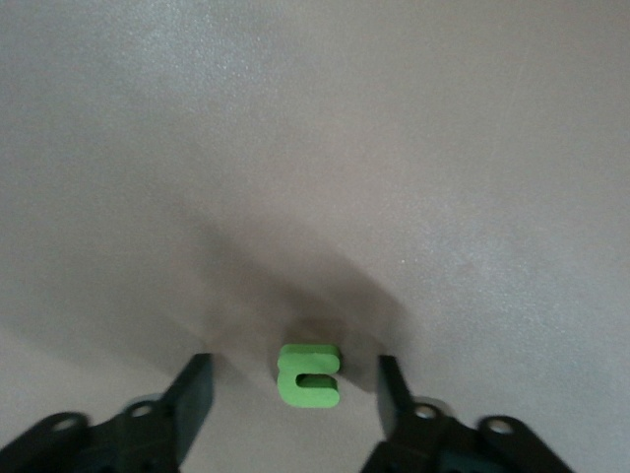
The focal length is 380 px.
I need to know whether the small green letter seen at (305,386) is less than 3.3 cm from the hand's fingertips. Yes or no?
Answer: Yes
